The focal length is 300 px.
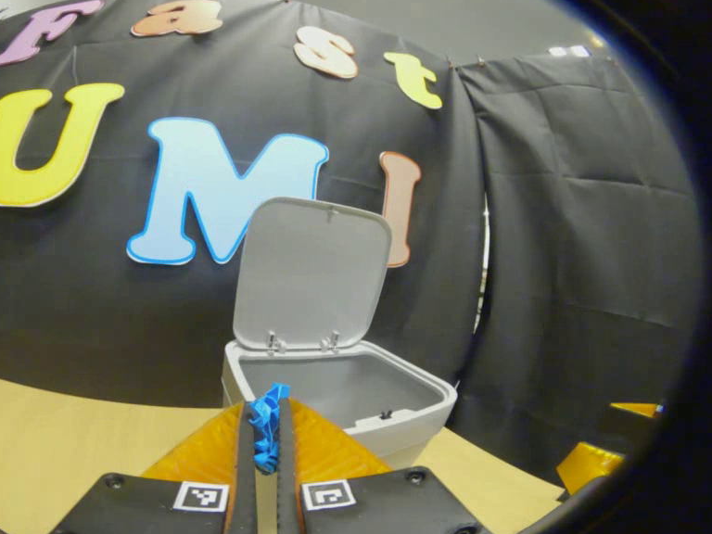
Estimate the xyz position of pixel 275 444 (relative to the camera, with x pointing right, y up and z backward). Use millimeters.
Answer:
(-25, -79, -94)

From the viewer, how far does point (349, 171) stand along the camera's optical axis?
0.706 meters

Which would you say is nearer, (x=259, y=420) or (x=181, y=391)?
(x=259, y=420)

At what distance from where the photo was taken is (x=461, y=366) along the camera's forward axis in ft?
3.397

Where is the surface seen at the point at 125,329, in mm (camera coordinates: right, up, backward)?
(-439, -145, -437)

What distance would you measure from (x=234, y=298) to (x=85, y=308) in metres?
0.314

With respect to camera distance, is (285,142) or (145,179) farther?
(285,142)

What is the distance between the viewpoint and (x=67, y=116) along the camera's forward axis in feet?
1.013

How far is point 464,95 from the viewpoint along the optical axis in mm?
1035

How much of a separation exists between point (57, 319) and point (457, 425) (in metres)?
1.188

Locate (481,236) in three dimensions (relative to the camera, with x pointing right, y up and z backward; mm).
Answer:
(490, 125, -1061)

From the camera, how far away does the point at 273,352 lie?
35.7 cm

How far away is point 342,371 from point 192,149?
540 millimetres

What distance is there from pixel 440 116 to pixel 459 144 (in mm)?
132

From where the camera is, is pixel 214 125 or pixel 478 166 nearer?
pixel 214 125

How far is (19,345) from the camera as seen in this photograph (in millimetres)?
284

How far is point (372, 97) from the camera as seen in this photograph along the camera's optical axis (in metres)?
0.742

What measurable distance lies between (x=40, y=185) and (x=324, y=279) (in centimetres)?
58.4

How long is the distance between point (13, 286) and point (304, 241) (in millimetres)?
597

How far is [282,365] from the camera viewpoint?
0.362m

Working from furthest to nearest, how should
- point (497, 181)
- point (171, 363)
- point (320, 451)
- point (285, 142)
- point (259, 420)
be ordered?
point (497, 181) → point (285, 142) → point (171, 363) → point (259, 420) → point (320, 451)

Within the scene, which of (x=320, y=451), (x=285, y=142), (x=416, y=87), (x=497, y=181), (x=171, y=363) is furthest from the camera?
(x=497, y=181)

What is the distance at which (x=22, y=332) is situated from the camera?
0.293 meters
